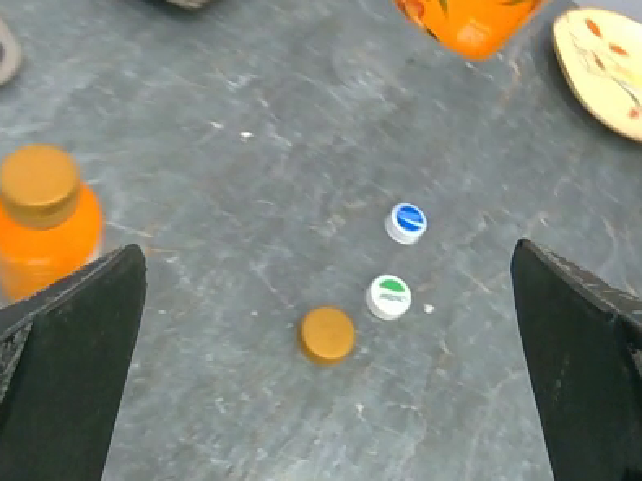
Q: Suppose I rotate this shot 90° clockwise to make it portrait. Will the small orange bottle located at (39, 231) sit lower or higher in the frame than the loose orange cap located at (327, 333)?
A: Higher
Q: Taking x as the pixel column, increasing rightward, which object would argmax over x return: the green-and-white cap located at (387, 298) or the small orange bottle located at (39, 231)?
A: The green-and-white cap
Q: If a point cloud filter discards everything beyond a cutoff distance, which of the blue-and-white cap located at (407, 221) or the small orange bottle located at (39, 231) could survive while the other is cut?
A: The small orange bottle
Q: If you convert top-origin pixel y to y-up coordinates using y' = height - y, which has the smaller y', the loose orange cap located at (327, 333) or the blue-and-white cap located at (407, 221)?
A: The loose orange cap
